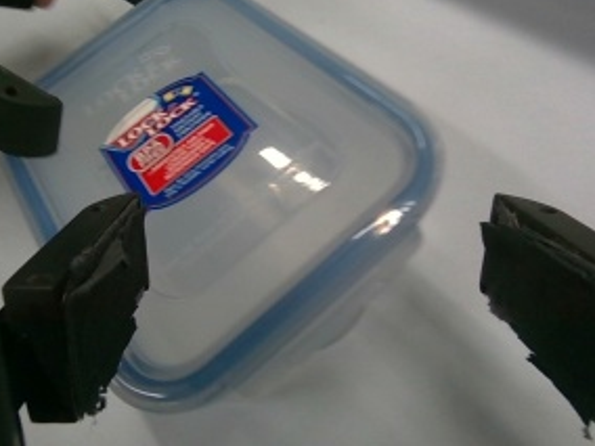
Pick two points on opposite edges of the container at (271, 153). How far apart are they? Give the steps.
True size ~ 12.7 cm
Opposite edges: (146, 1), (313, 349)
Size in pixels = sqrt((313 - 146)**2 + (349 - 1)**2) = 386 px
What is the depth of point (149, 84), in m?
0.135
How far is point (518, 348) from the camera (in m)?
0.125
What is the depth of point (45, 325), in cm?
6.4
